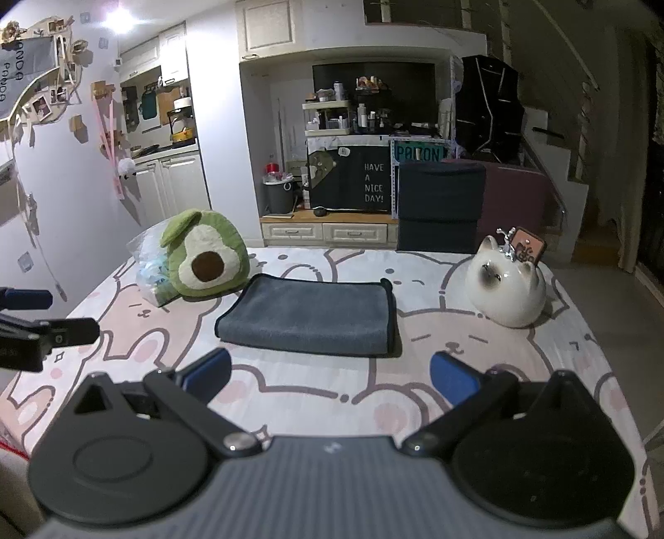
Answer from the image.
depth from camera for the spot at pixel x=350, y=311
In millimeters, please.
553 mm
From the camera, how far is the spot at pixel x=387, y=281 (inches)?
25.2 in
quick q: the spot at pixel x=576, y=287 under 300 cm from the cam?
yes
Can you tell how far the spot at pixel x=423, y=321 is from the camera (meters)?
0.531 m
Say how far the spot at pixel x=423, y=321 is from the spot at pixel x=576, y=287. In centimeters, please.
206.7 cm
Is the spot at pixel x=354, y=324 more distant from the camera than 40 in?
no
